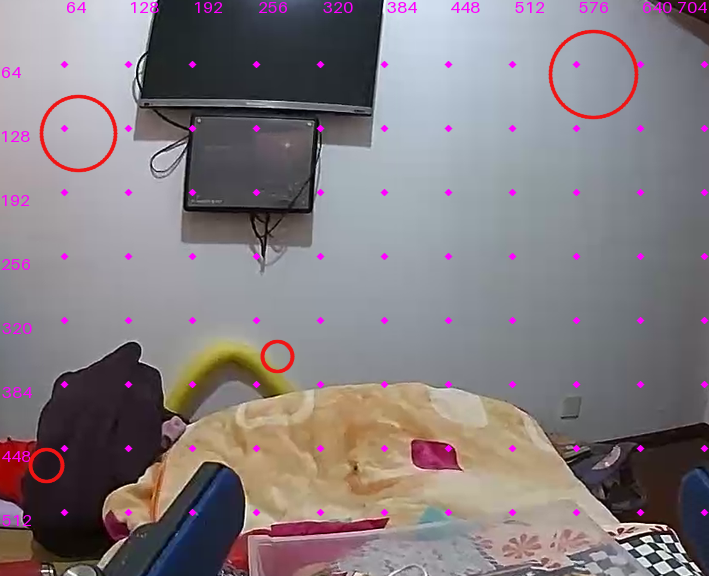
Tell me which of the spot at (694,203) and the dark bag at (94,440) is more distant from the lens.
the spot at (694,203)
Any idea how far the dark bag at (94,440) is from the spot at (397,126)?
4.3 feet
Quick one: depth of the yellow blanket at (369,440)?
2.9 feet
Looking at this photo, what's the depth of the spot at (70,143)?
4.9 feet
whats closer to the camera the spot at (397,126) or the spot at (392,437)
the spot at (392,437)
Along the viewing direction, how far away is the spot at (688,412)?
6.9 feet
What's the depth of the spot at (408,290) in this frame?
5.8 feet
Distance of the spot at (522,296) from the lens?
6.0 feet
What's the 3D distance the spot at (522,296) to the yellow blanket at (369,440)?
3.7 feet
